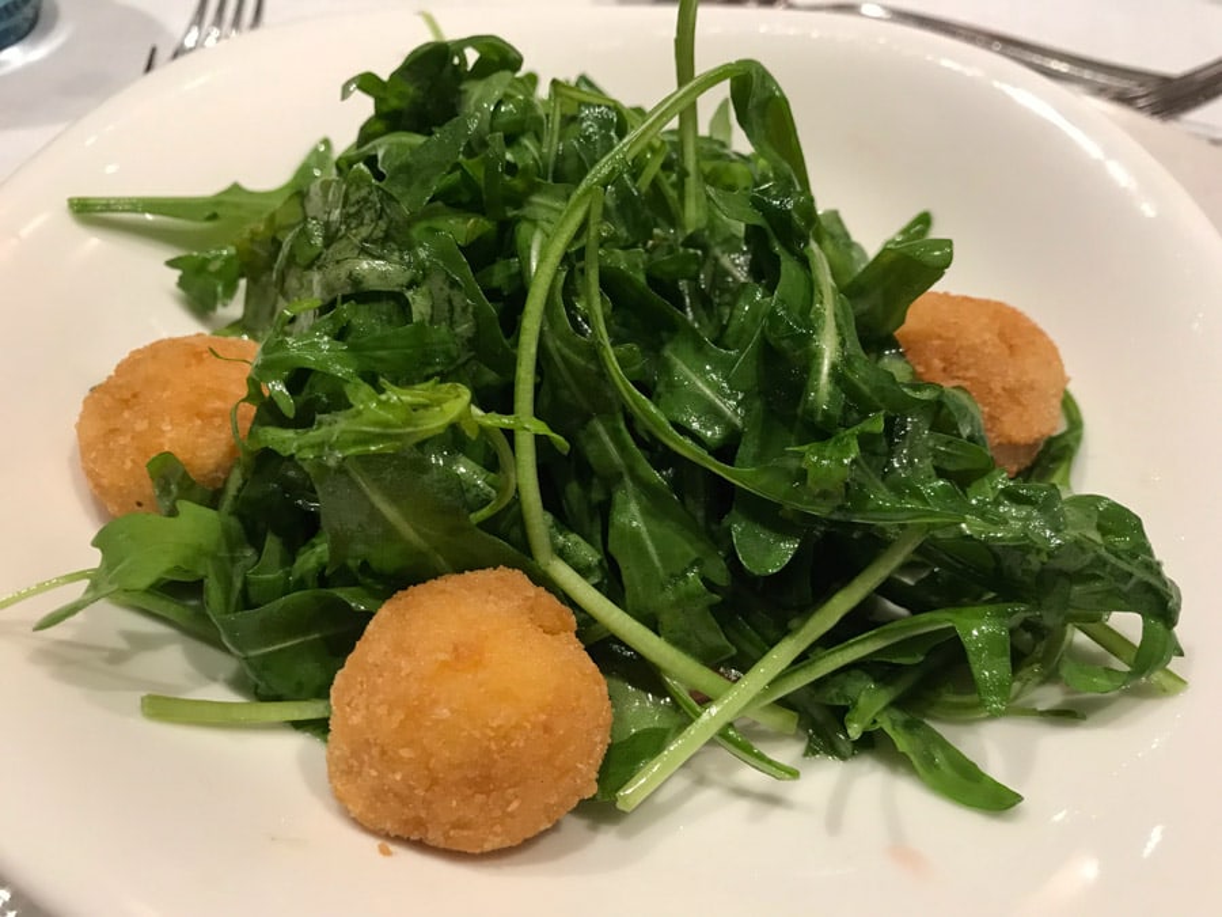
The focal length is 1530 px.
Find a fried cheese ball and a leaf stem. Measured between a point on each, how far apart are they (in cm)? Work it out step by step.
Fried cheese ball: at (469, 715), depth: about 19.2 cm
Leaf stem: at (765, 673), depth: about 21.1 cm
Gap in the image plane: about 3.9 cm
Depth gap = 21.1 - 19.2 = 1.9 cm
Straight-line distance = sqrt(gap in the image plane^2 + depth gap^2) = sqrt(3.9^2 + 1.9^2) = 4.3 cm
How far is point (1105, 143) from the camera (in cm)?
27.6
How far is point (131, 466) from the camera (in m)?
0.223
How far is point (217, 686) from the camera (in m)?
0.215
